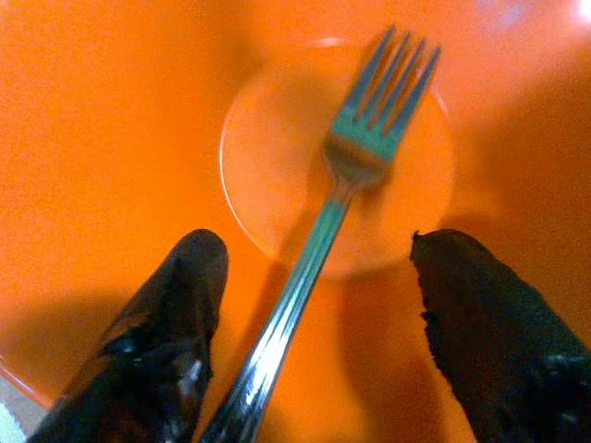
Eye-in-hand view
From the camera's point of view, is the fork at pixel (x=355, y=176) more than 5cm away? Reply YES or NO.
YES
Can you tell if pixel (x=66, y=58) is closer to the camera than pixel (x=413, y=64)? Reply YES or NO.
YES
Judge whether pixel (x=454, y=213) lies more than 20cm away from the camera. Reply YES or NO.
NO
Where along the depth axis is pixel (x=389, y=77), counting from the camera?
14.0cm
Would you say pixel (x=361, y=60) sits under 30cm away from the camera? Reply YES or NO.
YES
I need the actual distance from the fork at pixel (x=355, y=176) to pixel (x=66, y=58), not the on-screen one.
9.5cm
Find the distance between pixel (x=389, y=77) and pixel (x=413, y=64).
1.1cm
